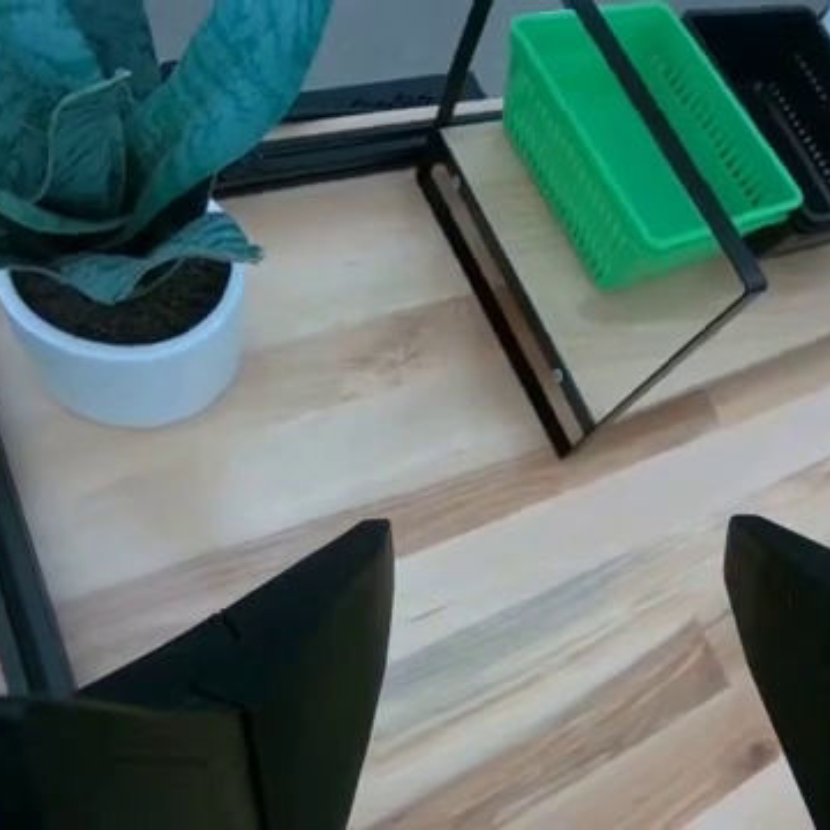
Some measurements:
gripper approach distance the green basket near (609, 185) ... 289 mm
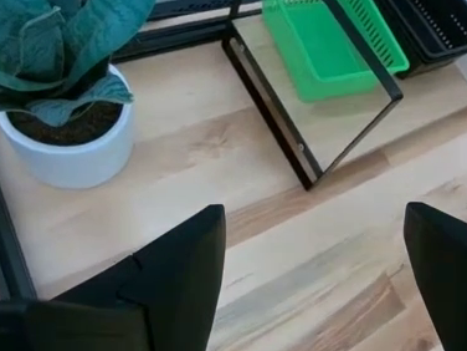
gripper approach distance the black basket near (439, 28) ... 409 mm
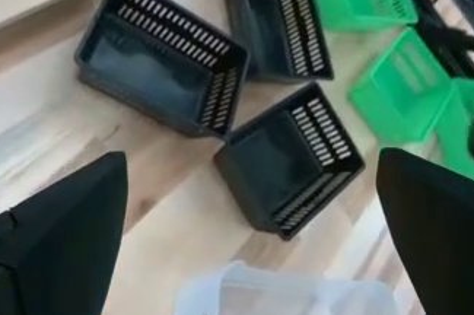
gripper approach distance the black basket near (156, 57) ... 385 mm
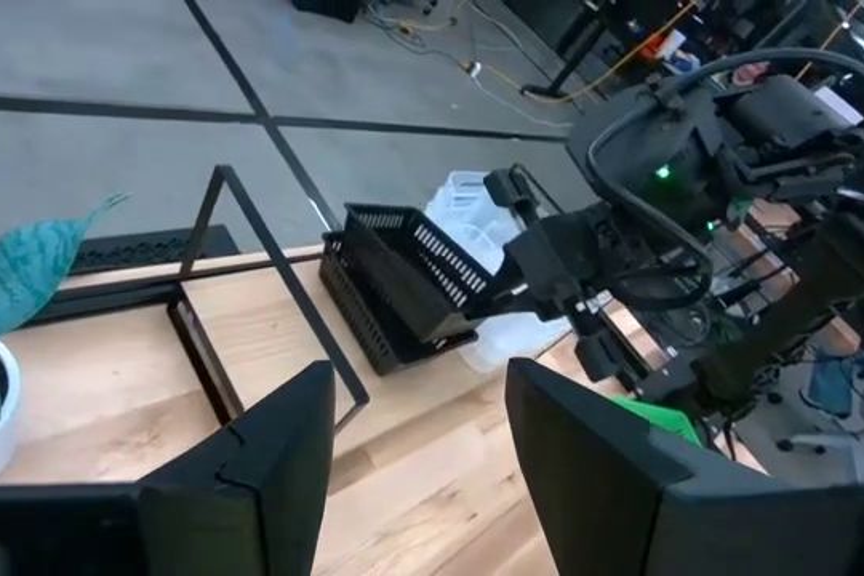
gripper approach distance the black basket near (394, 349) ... 333 mm
